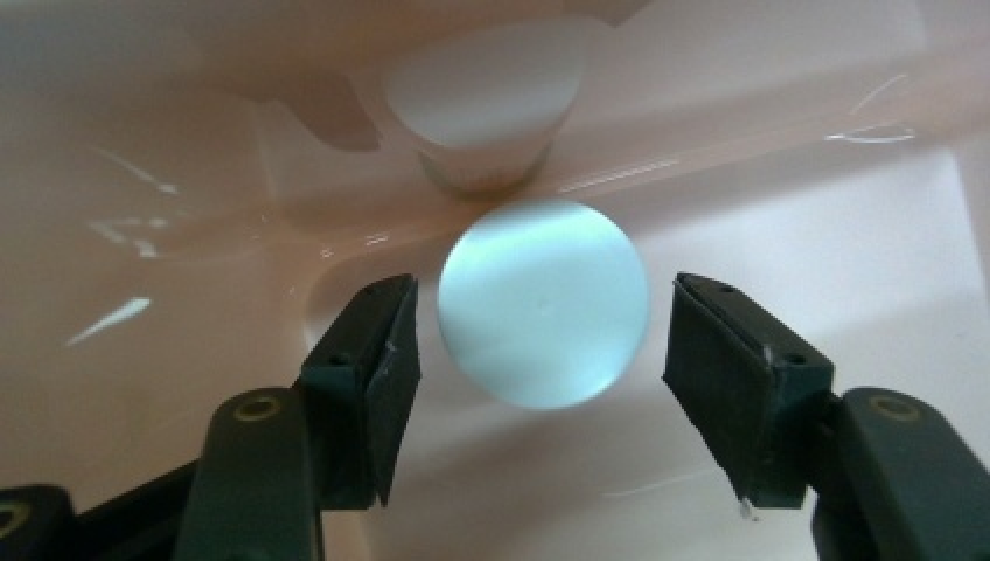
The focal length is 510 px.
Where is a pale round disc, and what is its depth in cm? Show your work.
Location: (542, 302)
Endpoints: (437, 306), (647, 306)
Apparent size = 647 - 437 = 210 px
Real size ≈ 4.0 cm
Distance = focal length × real size / apparent size = 510 × 4.0 / 210 = 9.7 cm
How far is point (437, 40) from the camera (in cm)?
14.5
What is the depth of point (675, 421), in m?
0.156
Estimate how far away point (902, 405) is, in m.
0.066
